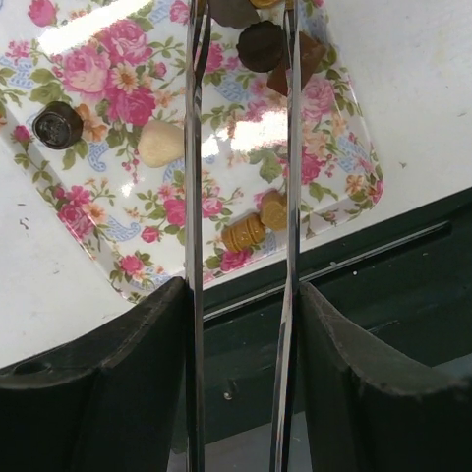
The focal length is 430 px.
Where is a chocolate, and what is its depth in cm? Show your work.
Location: (260, 46)
Edge pixels: (237, 44), (283, 48)
Span in pixels = sqrt((283 - 237)^2 + (48 - 44)^2) = 46 px
Physical span: about 2.7 cm
Distance from the camera = focal length * physical span / span in pixels = 430 * 2.7 / 46 = 25.2 cm
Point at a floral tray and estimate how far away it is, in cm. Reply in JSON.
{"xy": [33, 53], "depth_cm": 25.5}
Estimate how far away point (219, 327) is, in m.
0.369
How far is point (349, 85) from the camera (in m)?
0.262
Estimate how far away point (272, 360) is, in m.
0.387
